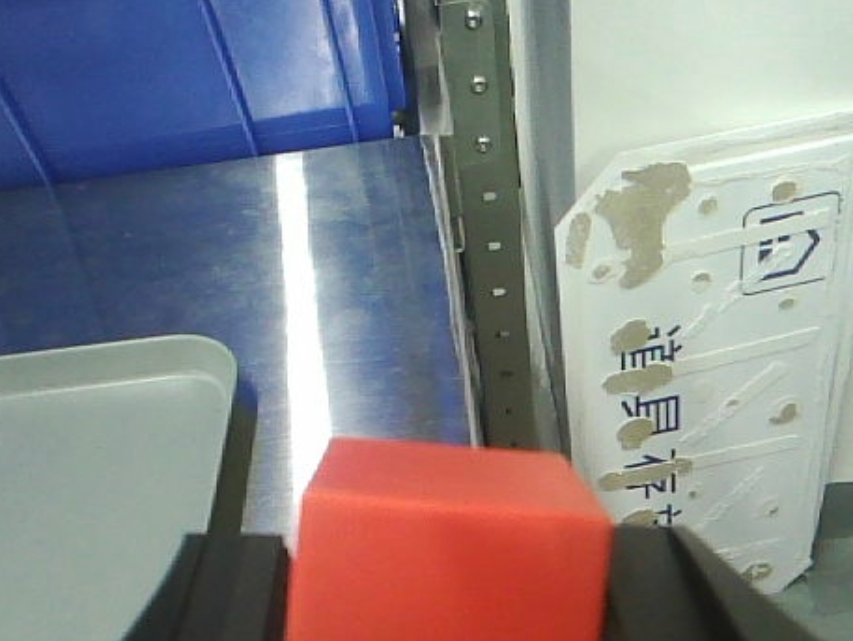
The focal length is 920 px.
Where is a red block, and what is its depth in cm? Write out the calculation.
Location: (454, 565)
Edges: (287, 612), (598, 638)
Size in the image = sqrt((598 - 287)^2 + (638 - 612)^2) = 312 px
True size ≈ 3.2 cm
Distance = focal length * true size / size in the image = 920 * 3.2 / 312 = 9.4 cm
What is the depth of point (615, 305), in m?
0.917
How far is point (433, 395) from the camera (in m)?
0.397
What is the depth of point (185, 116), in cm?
59.1
